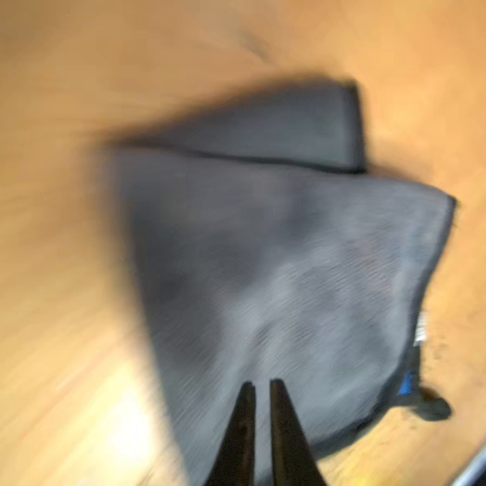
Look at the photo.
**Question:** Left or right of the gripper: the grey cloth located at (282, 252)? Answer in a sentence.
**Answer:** From the hand's current position, the grey cloth located at (282, 252) is to the right.

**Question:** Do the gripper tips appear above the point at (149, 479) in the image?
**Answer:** Yes.

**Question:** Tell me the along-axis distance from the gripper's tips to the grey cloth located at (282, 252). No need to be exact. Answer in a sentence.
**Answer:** For the fingertips to be even with the grey cloth located at (282, 252), the arm must advance 6 cm.

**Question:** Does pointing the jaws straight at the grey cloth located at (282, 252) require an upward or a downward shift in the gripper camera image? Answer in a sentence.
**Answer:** To line up on the grey cloth located at (282, 252), the camera view shows the gripper should go up.

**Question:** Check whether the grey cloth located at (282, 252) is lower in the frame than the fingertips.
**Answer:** No.

